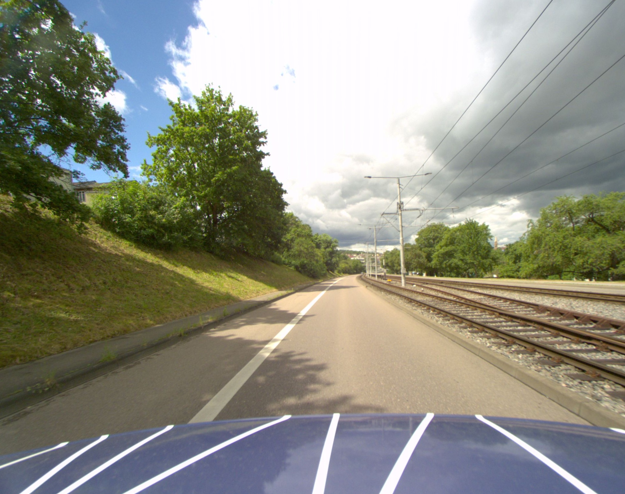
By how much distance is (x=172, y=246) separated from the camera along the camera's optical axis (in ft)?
66.4

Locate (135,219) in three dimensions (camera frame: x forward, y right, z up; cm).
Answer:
(1689, -987, 142)

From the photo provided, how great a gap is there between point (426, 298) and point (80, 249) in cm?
1705

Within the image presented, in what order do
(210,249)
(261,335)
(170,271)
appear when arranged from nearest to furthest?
(261,335), (170,271), (210,249)

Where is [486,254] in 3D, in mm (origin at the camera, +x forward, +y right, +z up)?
(50418, 33522, -1339)

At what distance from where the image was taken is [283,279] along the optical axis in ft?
105

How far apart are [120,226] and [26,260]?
7.95 metres

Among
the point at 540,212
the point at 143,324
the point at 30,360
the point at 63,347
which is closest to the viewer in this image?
the point at 30,360

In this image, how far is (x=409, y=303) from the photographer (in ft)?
45.1

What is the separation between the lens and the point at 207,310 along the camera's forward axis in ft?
38.6

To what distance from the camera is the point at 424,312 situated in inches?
421

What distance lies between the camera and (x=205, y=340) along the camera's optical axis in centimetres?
752

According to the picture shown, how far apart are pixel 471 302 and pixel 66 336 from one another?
14.6m

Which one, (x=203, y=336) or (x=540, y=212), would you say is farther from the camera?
(x=540, y=212)

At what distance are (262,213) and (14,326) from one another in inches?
845

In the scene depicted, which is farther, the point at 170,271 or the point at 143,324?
the point at 170,271

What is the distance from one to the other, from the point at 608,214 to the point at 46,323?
40947 mm

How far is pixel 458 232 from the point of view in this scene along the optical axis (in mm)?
59480

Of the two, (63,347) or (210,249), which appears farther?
(210,249)

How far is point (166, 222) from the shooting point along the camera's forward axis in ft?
63.0

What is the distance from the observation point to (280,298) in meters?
17.6

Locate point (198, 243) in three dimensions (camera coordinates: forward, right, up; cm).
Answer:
(2342, -898, 13)

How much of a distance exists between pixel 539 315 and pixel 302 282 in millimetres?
30991
